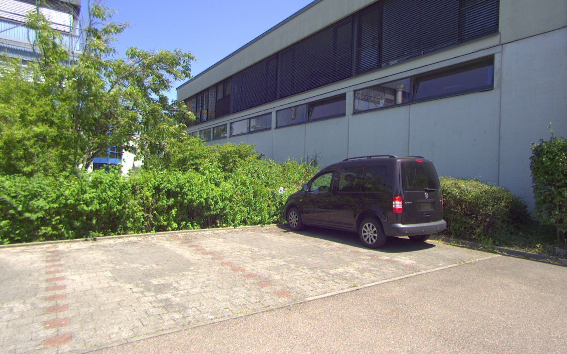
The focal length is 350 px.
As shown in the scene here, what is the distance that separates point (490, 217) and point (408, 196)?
222 cm

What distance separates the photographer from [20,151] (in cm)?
730

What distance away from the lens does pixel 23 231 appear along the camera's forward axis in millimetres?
6899

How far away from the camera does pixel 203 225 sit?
9.44 meters

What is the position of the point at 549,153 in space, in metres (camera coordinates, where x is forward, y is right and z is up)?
(6.84, 5.13, 0.44)

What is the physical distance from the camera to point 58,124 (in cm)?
853

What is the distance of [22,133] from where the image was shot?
23.6 feet

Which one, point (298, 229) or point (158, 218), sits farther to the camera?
point (298, 229)

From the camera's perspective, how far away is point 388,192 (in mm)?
6681

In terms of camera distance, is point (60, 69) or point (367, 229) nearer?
point (367, 229)

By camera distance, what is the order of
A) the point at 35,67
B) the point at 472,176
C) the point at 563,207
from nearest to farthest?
the point at 563,207
the point at 35,67
the point at 472,176

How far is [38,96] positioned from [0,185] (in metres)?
2.39

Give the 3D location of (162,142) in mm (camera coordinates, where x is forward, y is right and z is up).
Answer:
(10915, -3867, 1044)

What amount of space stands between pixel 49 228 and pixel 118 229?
1.42m

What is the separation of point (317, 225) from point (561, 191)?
5387mm

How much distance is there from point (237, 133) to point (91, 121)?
12.6 meters

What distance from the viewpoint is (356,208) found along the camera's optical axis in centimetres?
751

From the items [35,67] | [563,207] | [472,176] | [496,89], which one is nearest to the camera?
[563,207]

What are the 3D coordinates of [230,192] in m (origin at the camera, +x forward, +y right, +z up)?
(9.59, -1.48, -0.41)

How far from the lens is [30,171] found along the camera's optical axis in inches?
292

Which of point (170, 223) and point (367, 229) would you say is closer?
point (367, 229)

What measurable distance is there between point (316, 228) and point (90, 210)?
5418 mm

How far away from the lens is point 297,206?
30.4 ft
